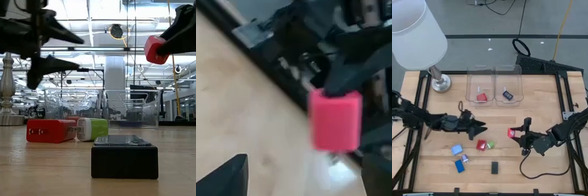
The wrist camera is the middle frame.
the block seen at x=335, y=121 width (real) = 36 mm.
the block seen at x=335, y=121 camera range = 187 mm.
